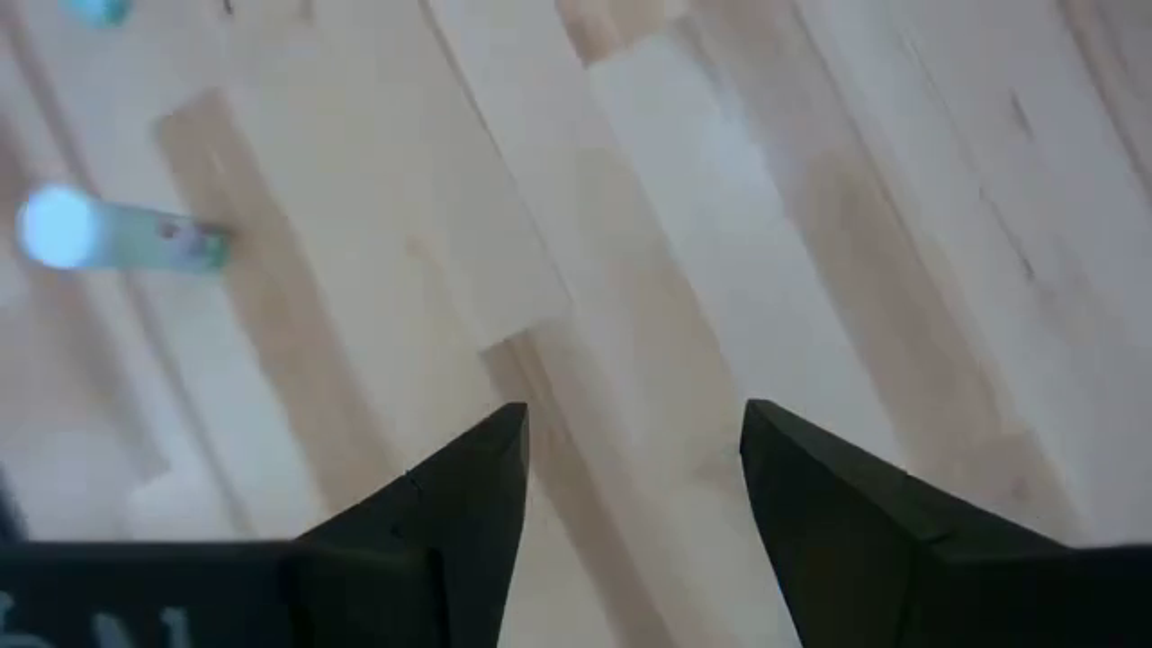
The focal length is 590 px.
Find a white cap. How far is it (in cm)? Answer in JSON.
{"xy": [58, 224], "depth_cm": 18.6}
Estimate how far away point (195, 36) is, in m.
0.245
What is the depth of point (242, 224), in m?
0.246
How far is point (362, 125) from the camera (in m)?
0.237
